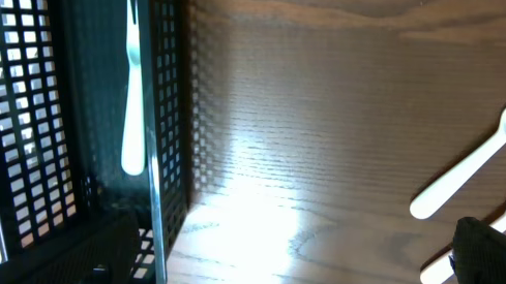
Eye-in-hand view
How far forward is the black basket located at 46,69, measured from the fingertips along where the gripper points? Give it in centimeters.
about 18.9 cm

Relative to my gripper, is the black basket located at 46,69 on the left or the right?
left

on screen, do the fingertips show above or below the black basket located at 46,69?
below

